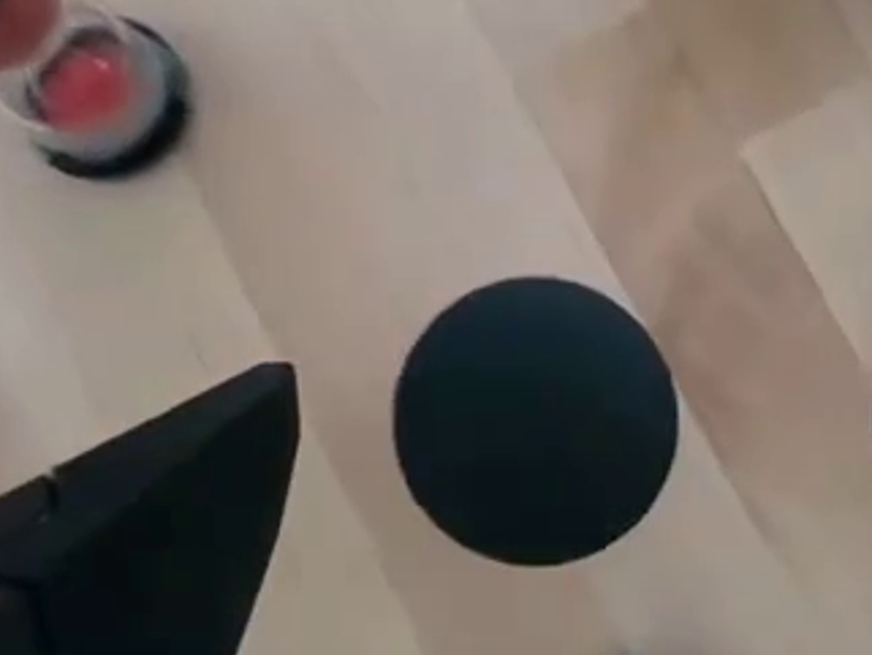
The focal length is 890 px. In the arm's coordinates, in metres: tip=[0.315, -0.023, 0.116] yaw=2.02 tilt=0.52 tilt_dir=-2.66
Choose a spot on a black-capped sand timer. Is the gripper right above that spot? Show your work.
Black-capped sand timer: pixel (539, 419)
Where the gripper would land: (585, 401)
Gap right in the image ≈ -0.008 m
Gap up in the image ≈ -0.003 m
Image right, in the arm's axes = (cos(yaw), sin(yaw)) = (cos(2.02), sin(2.02)) = (-0.434, 0.901)
Image up, in the arm's axes = (-sin(yaw), cos(yaw)) = (-0.901, -0.434)
Move = gap right * image right + gap up * image up = -0.008 * (-0.434, 0.901) + (-0.003) * (-0.901, -0.434) = (0.006, -0.006) m
Target = tip + move = (0.315, -0.023) + (0.006, -0.006) = (0.321, -0.029) m
Distance to move = sqrt(0.006^2 + (-0.006)^2) = 0.008 m
Lined up (within 0.02 m)? 0.008 < 0.02, so yes
